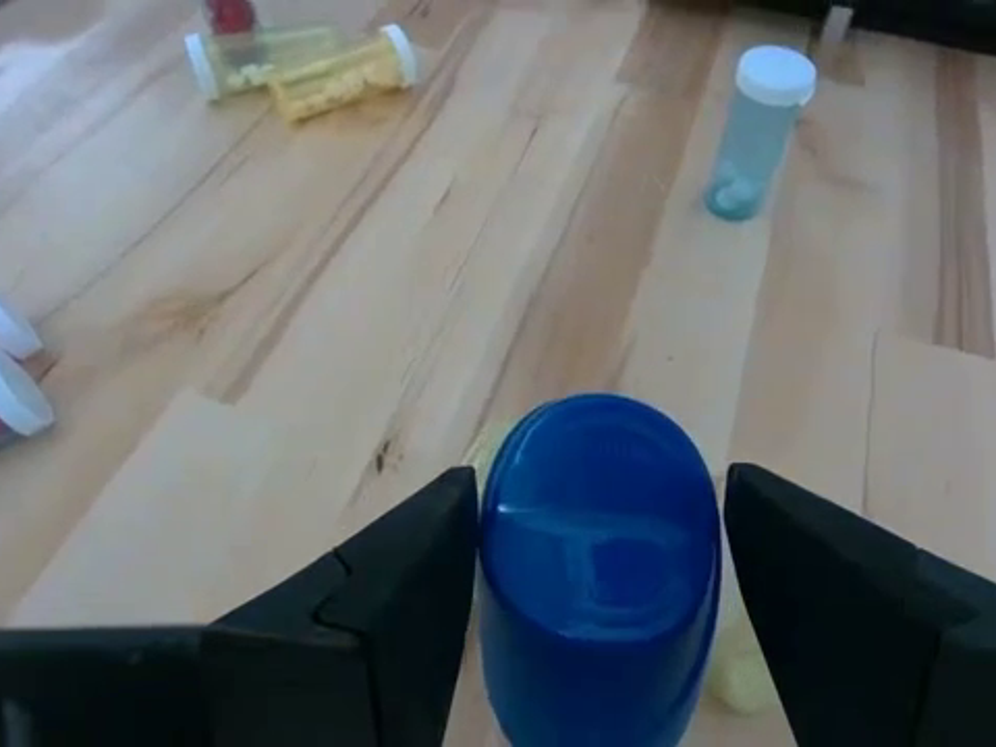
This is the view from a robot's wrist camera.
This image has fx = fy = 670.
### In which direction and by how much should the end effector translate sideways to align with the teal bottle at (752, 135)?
2.6 inches to the right.

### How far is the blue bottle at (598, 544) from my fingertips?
I'd put it at 0.5 inches.

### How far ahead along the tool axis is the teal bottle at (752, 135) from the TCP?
Approx. 6.5 inches.

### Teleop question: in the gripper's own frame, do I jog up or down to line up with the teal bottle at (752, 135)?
You'd move up.

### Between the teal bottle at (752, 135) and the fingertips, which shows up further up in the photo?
The teal bottle at (752, 135) is further up in the photo.

